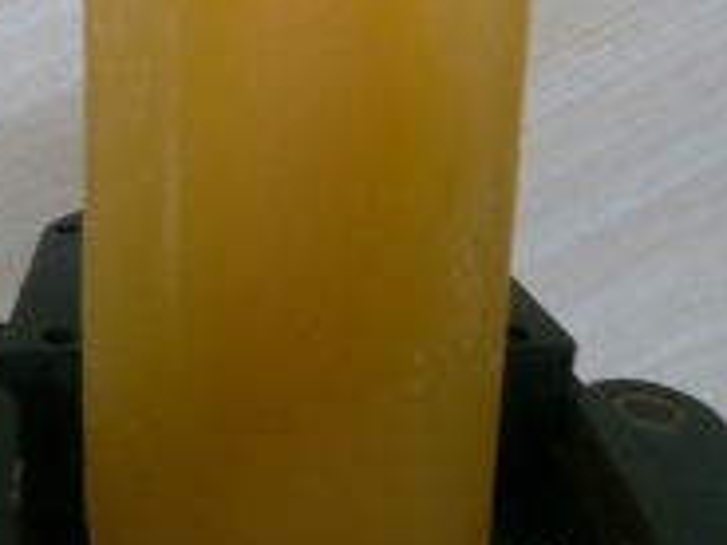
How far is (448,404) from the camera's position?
7.0 centimetres

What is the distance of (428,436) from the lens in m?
0.070

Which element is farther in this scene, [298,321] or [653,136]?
[653,136]

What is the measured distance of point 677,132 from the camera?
219mm

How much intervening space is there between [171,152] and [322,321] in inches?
0.66

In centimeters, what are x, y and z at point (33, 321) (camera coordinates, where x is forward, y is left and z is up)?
(8.3, 3.3, -0.5)

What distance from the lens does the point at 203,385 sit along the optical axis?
0.065 meters

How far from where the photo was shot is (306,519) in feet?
0.227

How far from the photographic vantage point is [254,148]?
0.061m

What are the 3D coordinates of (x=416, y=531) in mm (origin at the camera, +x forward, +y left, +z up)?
(72, -4, -20)

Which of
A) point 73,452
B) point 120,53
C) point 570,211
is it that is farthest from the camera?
point 570,211

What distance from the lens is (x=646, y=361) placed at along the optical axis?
0.735ft

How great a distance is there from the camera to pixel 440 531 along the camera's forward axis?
0.240 ft

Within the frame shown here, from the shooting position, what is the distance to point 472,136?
6.5cm

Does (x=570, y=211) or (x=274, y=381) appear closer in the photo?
(x=274, y=381)

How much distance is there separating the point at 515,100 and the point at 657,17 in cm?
16.5

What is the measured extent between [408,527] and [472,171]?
2.9cm

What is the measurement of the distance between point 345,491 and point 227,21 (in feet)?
0.121

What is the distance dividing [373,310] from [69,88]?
0.432 ft

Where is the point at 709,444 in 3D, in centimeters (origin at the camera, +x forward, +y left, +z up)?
(7.6, -2.6, -1.3)

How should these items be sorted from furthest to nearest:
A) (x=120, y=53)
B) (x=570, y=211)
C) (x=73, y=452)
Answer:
1. (x=570, y=211)
2. (x=73, y=452)
3. (x=120, y=53)

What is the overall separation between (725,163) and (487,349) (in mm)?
173
